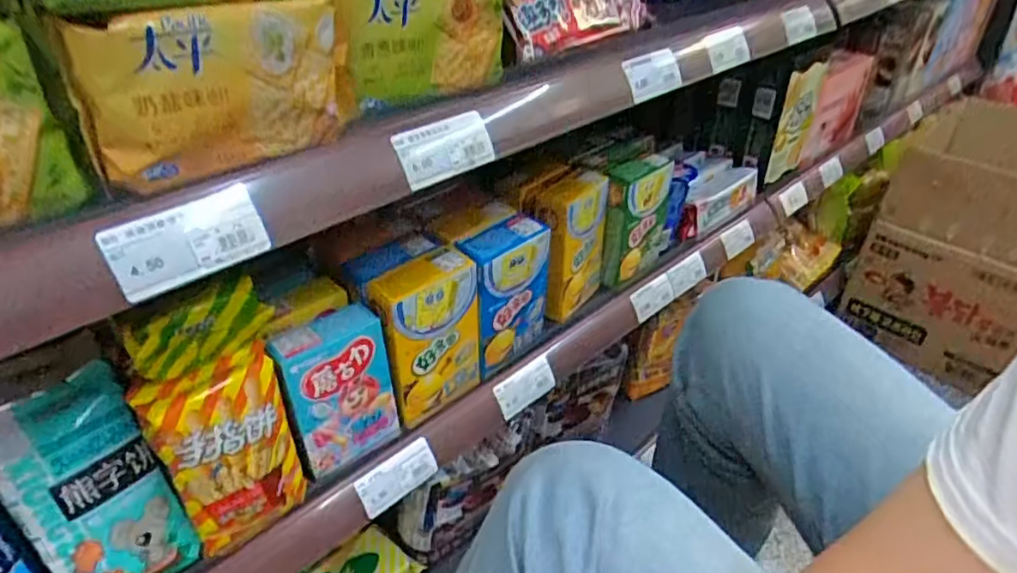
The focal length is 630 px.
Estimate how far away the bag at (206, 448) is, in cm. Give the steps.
Endpoints: (143, 382), (224, 554)
Physical span ≈ 14.3 cm
Span in pixels = sqrt((224 - 143)^2 + (554 - 382)^2) = 190 px
Distance = focal length * physical span / span in pixels = 630 * 14.3 / 190 = 47.4 cm
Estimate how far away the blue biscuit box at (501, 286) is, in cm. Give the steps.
Endpoints: (523, 214), (482, 378)
Physical span ≈ 17.1 cm
Span in pixels = sqrt((523 - 482)^2 + (378 - 214)^2) = 169 px
Distance = focal length * physical span / span in pixels = 630 * 17.1 / 169 = 63.7 cm
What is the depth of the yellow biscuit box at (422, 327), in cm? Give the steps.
Endpoints: (423, 254), (422, 422)
Physical span ≈ 15.5 cm
Span in pixels = sqrt((423 - 422)^2 + (422 - 254)^2) = 168 px
Distance = focal length * physical span / span in pixels = 630 * 15.5 / 168 = 58.1 cm
